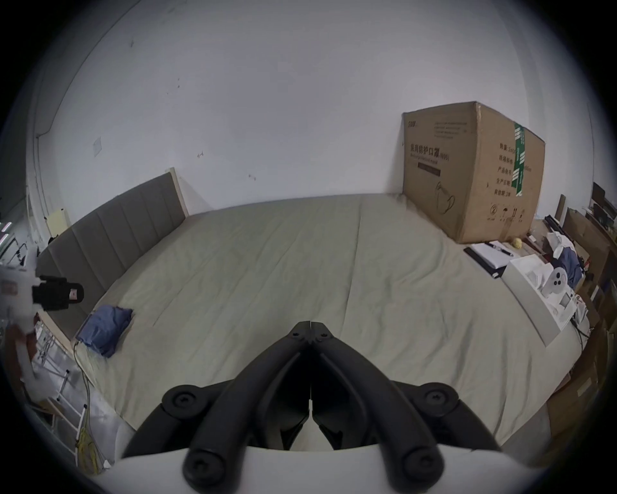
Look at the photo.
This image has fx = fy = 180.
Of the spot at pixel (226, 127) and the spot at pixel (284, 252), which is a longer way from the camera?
the spot at pixel (226, 127)
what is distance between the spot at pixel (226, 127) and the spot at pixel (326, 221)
82.9 cm
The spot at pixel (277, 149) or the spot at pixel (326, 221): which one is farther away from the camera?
the spot at pixel (277, 149)
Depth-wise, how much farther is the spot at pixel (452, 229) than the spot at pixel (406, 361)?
29.1 cm
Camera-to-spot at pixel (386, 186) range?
101.5 cm
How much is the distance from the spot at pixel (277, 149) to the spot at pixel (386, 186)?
68.6 cm
